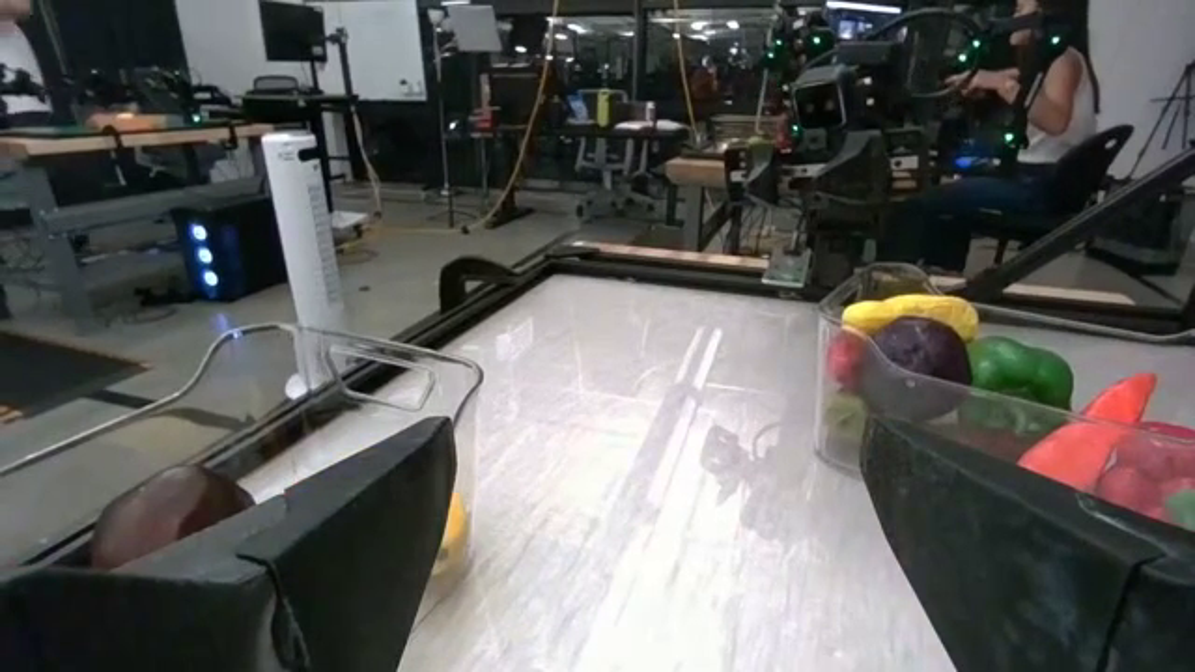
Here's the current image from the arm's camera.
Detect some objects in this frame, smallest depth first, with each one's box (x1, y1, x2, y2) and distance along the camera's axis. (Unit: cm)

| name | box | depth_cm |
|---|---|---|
| red fruit | [1113, 433, 1178, 482] | 30.6 |
| clear plastic bin | [814, 265, 1195, 530] | 30.8 |
| orange carrot | [1018, 373, 1158, 493] | 32.6 |
| purple round vegetable | [861, 317, 971, 422] | 37.5 |
| clear plastic bin | [0, 323, 482, 614] | 37.7 |
| red fruit | [827, 330, 866, 392] | 38.8 |
| green bell pepper | [960, 336, 1074, 435] | 39.7 |
| white cylindrical container | [261, 133, 345, 398] | 193.7 |
| black computer tower | [174, 194, 288, 302] | 308.5 |
| black monitor | [504, 15, 549, 56] | 437.5 |
| whiteboard | [312, 0, 428, 101] | 453.1 |

